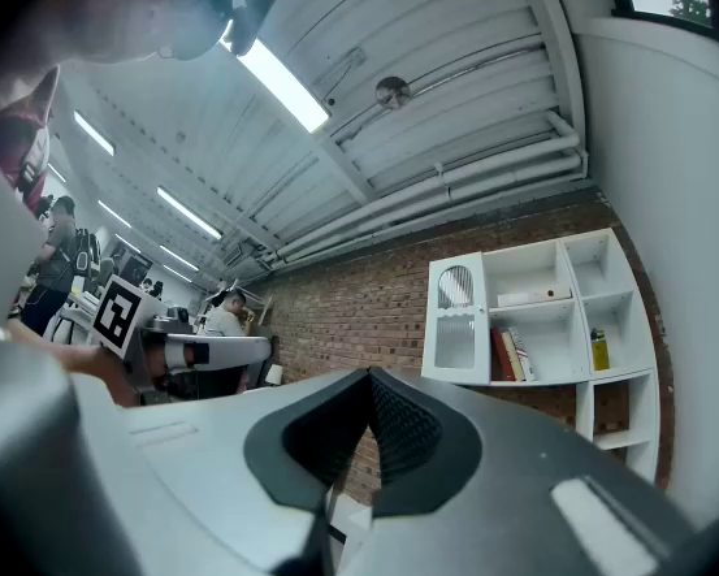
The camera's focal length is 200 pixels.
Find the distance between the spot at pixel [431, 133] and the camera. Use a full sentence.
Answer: The camera is separated from the spot at pixel [431, 133] by 123 cm.
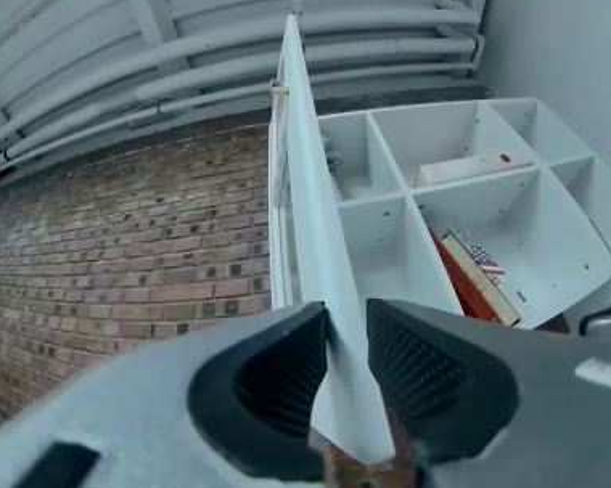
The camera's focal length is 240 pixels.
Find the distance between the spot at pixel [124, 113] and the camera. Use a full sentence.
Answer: The camera is separated from the spot at pixel [124, 113] by 112 cm.
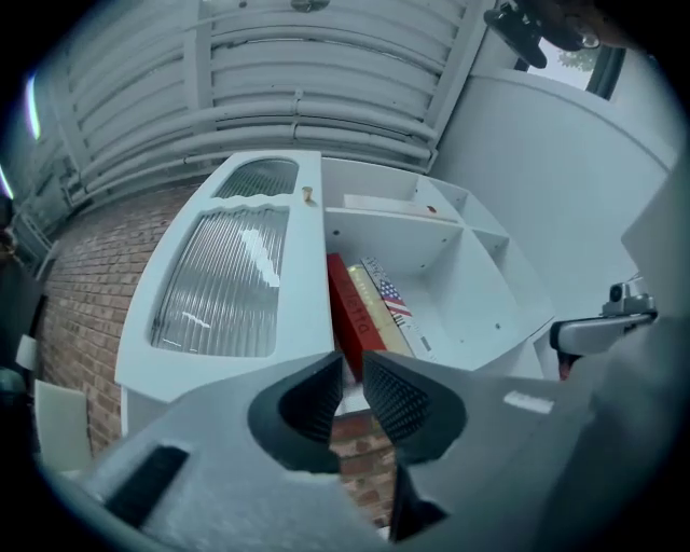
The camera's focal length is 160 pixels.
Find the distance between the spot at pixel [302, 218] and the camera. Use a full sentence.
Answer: The camera is separated from the spot at pixel [302, 218] by 26 cm.
